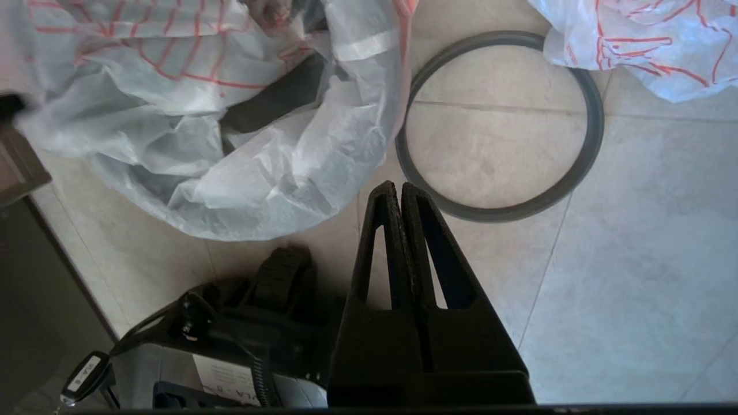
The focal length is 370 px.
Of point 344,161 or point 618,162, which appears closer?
point 344,161

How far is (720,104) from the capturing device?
411 mm

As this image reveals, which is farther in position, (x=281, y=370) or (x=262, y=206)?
(x=281, y=370)

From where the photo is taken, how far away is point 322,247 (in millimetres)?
630

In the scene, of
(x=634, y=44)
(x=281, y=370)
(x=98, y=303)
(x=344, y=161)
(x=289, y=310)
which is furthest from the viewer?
(x=98, y=303)

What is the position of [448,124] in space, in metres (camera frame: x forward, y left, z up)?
(0.485, -0.100, 0.110)

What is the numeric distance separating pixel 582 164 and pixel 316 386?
0.44 m

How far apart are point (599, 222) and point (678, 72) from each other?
0.24m

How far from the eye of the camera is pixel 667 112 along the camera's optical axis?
42.7 centimetres

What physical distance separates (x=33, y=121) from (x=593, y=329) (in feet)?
2.55

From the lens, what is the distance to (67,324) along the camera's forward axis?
0.88m

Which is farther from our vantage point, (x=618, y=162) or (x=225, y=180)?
(x=618, y=162)

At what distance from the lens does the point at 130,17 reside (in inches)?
9.95

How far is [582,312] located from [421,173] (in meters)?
0.37

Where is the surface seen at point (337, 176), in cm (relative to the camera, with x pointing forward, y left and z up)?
(25.6, 2.5, 2.2)

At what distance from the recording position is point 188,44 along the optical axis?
11.69 inches

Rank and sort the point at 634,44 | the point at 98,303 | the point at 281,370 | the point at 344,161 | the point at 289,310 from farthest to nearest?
the point at 98,303 → the point at 289,310 → the point at 281,370 → the point at 634,44 → the point at 344,161

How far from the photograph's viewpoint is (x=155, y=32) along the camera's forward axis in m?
0.27

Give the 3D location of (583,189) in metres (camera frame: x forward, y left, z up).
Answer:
(0.499, -0.288, 0.024)

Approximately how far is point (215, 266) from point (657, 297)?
0.77 meters

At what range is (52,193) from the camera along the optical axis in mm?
719

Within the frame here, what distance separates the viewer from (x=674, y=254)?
52.4 cm

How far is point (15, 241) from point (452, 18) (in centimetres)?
91.2
